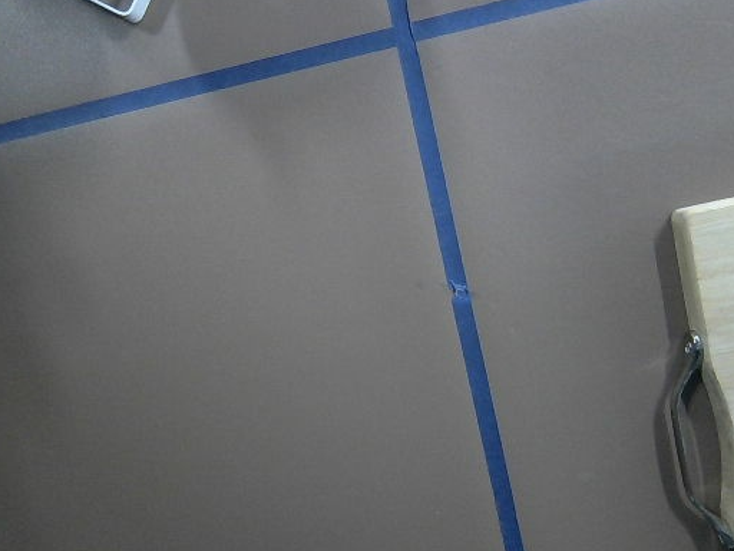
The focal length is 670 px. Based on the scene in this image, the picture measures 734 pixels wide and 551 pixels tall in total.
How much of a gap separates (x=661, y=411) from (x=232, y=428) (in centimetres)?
22.7

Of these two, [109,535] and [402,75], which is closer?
[402,75]

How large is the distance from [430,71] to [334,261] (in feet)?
0.36

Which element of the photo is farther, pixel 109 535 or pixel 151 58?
pixel 109 535

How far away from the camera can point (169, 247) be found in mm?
353

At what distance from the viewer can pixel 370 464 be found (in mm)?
360

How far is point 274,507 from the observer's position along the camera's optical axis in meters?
0.36

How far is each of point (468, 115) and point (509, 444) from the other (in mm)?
173

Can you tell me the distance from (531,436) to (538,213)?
0.12 metres

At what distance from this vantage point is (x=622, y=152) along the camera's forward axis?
341 millimetres

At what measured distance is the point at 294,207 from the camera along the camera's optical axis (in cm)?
34.9

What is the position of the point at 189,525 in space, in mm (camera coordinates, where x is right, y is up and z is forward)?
(-97, -138, 366)

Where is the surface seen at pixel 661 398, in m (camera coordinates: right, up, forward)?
(0.153, -0.064, 0.351)

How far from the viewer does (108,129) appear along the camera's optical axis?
34.8cm

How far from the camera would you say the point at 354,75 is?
0.34 meters

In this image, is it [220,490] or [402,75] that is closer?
[402,75]

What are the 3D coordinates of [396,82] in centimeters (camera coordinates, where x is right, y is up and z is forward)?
(1.5, 9.9, 34.2)

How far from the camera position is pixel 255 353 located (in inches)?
14.03

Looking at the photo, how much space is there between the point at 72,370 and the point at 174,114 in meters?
0.15

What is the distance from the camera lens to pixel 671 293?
1.136ft

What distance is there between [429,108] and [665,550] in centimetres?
26.5
